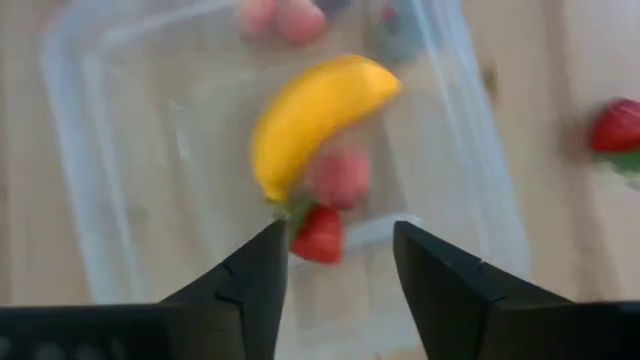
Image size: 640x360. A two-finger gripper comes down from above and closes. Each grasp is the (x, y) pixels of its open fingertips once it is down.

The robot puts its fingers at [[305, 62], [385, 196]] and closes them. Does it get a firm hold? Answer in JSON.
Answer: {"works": true}

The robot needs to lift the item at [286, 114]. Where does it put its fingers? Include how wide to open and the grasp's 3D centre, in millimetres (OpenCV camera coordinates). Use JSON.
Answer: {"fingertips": [[276, 88], [382, 169]], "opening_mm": 77, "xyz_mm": [6, -29, 187]}

